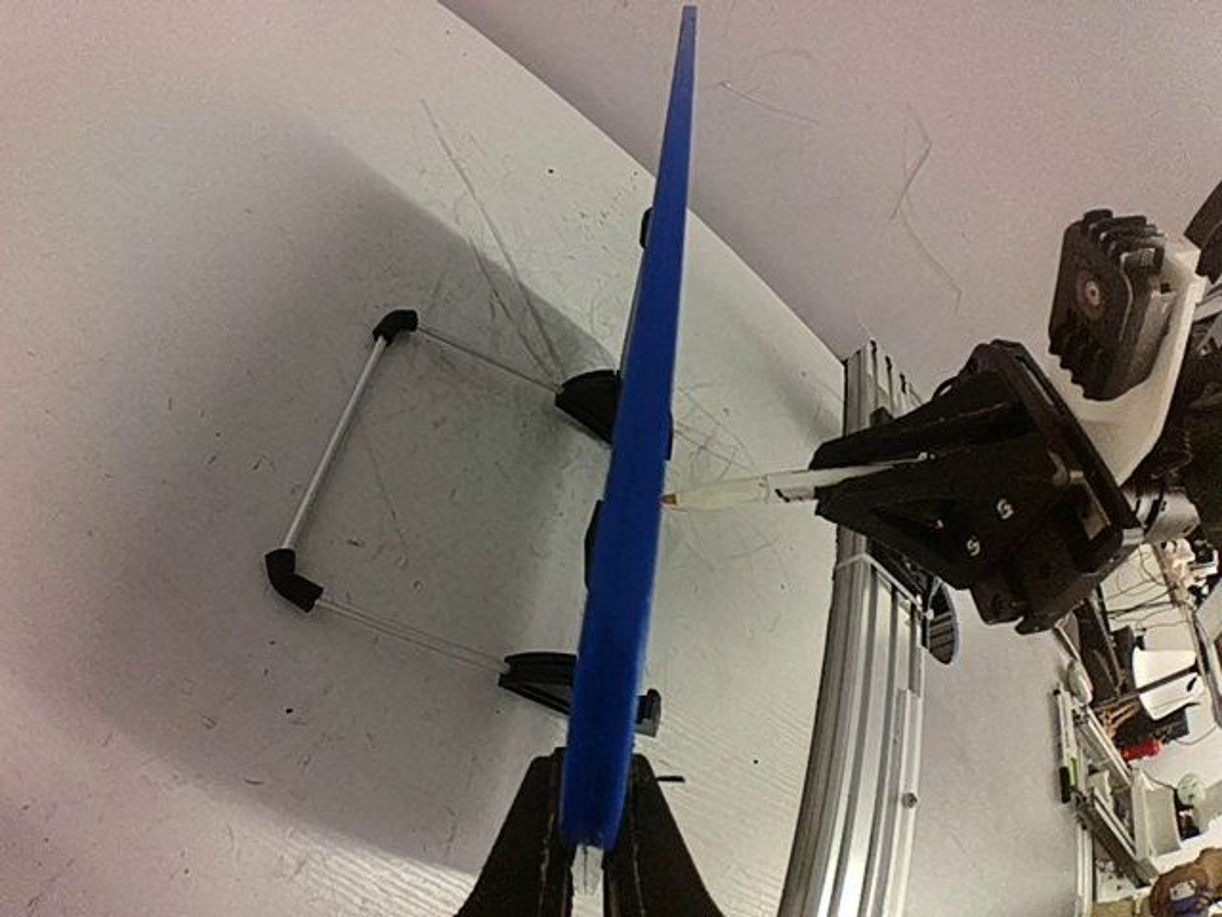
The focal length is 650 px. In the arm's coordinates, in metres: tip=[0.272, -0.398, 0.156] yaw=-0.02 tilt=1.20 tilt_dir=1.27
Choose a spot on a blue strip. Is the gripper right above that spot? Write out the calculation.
Blue strip: at (640, 421)
Going straight down, the gripper lands at: (342, 813)
Offset right in the image ~ -0.028 m, after correcting for the viewing angle (in raw pixels, the point is right of the landing spot)
Offset up in the image ~ 0.028 m
Image right, in the arm's axes = (cos(yaw), sin(yaw)) = (cos(-0.02), sin(-0.02)) = (1.000, -0.020)
Image up, in the arm's axes = (-sin(yaw), cos(yaw)) = (0.020, 1.000)
Move = offset right * image right + offset up * image up = -0.028 * (1.000, -0.020) + 0.028 * (0.020, 1.000) = (-0.027, 0.029) m
Goal = tip + move = (0.272, -0.398) + (-0.027, 0.029) = (0.245, -0.369) m
Length of the move = sqrt((-0.027)**2 + 0.029**2) = 0.040 m
Lined up (within 0.02 m)? 0.040 >= 0.02, so no
